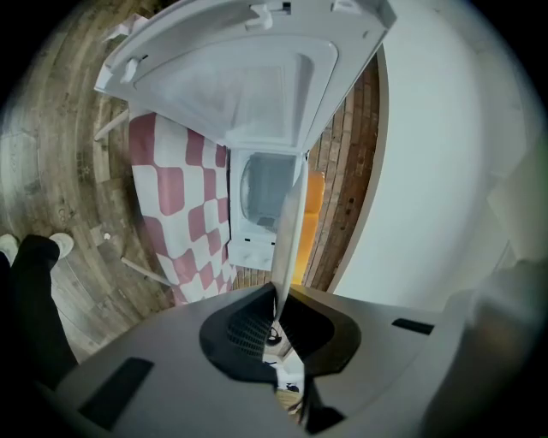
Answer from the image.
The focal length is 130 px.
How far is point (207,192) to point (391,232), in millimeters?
958 mm
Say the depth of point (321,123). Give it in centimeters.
17.3 cm
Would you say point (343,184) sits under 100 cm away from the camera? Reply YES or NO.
YES
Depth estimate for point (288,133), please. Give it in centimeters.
23.2 cm
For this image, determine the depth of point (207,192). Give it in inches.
12.4 in
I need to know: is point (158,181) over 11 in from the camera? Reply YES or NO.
NO
